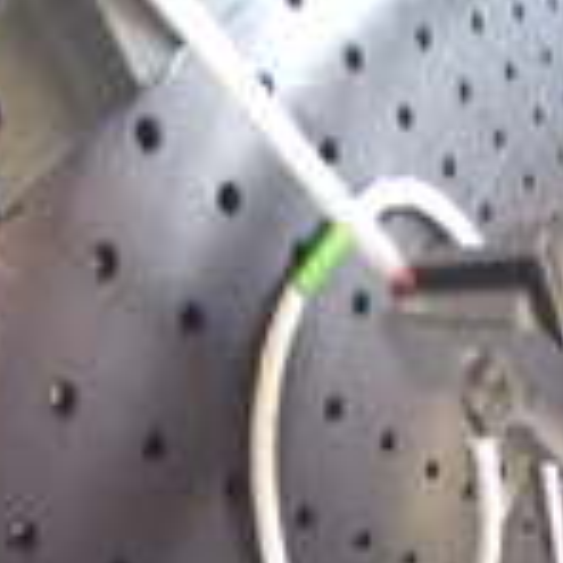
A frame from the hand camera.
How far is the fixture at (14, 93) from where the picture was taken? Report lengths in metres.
About 0.111 metres
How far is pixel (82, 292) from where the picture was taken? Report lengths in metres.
About 0.124 metres
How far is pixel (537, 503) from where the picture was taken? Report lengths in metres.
About 0.238 metres
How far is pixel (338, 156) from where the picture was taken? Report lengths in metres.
About 0.168 metres
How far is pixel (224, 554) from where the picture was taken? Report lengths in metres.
About 0.145 metres
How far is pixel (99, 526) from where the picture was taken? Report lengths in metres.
About 0.125 metres
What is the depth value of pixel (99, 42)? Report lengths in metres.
About 0.104 metres
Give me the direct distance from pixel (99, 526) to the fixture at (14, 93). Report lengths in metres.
About 0.072 metres
